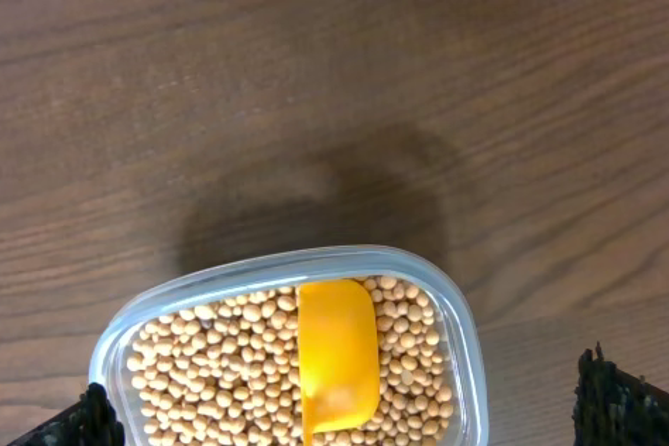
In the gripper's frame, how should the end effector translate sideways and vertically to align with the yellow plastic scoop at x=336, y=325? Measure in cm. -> Right 0.2 cm, down 3.3 cm.
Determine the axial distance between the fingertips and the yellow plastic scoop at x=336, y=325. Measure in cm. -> 8.5 cm.
